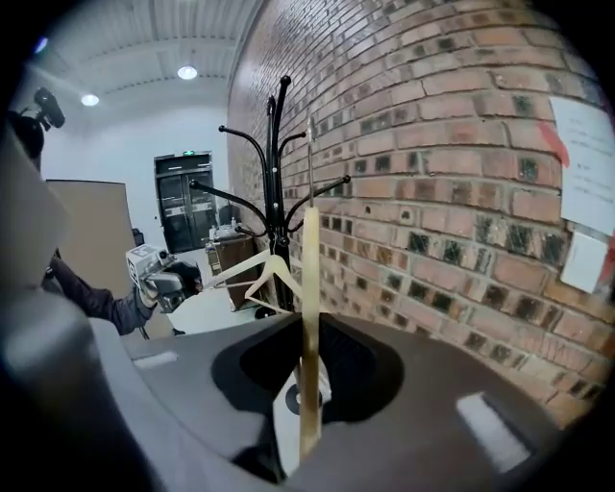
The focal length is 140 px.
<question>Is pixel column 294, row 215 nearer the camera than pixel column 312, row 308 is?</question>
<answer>No.</answer>
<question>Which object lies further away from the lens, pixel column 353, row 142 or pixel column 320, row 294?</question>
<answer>Pixel column 320, row 294.</answer>
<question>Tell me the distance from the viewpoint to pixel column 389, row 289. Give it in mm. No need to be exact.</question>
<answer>Approximately 380 millimetres.</answer>
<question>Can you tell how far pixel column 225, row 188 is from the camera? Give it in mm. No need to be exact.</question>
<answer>Approximately 4301 millimetres.</answer>
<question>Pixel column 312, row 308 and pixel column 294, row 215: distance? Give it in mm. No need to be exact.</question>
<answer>Approximately 725 millimetres.</answer>
